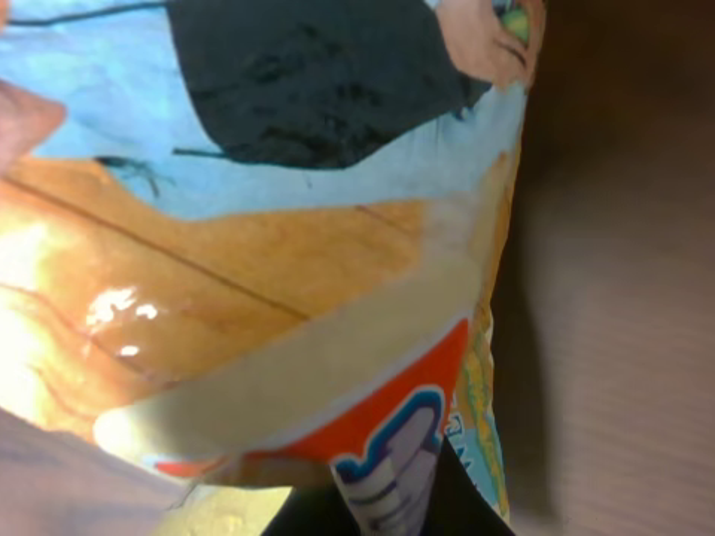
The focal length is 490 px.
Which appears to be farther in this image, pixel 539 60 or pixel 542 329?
pixel 542 329

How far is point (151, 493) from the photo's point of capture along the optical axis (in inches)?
7.49

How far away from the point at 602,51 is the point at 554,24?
11mm

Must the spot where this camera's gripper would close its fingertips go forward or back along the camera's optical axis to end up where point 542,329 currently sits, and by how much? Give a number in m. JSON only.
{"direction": "forward", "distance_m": 0.033}

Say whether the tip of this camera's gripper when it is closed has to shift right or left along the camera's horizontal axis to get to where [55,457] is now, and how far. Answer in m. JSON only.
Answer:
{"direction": "left", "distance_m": 0.122}

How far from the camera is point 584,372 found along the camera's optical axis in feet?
0.429

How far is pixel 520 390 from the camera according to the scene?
137mm

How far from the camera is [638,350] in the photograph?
125mm

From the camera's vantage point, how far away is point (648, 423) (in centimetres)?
13.3

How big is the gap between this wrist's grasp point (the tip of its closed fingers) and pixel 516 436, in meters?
0.069

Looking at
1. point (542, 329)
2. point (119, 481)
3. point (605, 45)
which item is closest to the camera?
point (605, 45)

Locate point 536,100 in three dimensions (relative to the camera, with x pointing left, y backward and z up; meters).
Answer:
(-0.040, -0.105, 0.037)

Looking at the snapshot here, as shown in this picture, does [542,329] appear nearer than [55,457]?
Yes

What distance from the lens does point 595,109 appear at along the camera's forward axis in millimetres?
104

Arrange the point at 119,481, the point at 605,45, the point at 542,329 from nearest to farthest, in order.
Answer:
the point at 605,45
the point at 542,329
the point at 119,481

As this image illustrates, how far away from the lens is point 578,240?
116 millimetres

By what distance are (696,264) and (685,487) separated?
0.073m

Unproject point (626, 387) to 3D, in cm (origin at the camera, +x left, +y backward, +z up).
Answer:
(-7.4, -13.0, -3.3)

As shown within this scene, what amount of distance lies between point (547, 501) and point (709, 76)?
0.417 ft

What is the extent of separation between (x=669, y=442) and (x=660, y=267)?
56mm

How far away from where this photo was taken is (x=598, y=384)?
0.131m

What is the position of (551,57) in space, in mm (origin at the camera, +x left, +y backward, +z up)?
(-42, -101, 45)

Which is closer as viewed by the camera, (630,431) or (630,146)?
(630,146)

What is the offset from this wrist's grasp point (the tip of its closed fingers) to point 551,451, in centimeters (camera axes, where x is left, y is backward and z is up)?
(-5.7, -4.9, -2.1)

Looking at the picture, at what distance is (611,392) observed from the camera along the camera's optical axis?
132 mm

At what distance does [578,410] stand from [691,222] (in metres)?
0.059

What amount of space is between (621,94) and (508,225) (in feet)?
0.121
